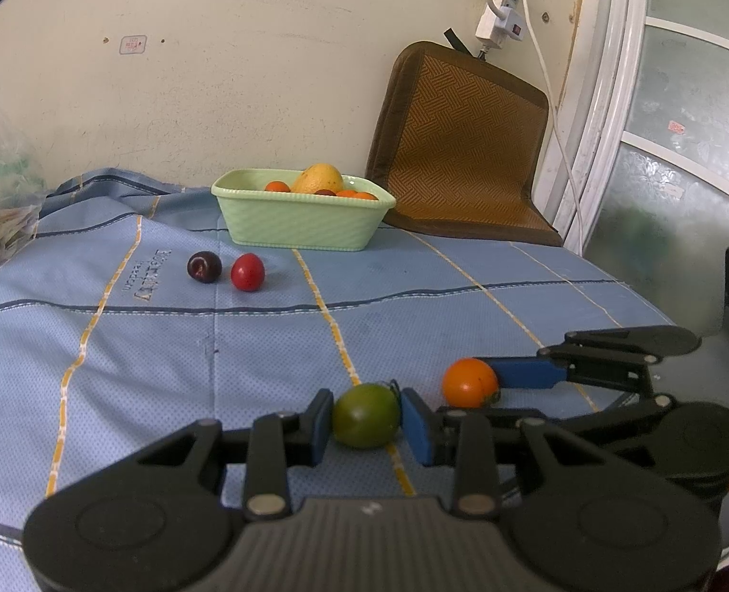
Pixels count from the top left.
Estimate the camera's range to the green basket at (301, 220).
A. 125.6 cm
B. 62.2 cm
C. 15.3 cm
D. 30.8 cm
D. 30.8 cm

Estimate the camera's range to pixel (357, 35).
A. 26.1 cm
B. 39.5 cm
B. 39.5 cm

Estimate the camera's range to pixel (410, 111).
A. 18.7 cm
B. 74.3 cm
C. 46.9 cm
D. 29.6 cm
C. 46.9 cm

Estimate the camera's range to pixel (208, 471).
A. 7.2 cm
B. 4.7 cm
A. 7.2 cm

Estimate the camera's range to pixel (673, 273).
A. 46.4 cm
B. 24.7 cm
A. 46.4 cm

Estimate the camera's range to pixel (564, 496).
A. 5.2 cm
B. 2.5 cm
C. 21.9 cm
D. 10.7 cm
A. 5.2 cm

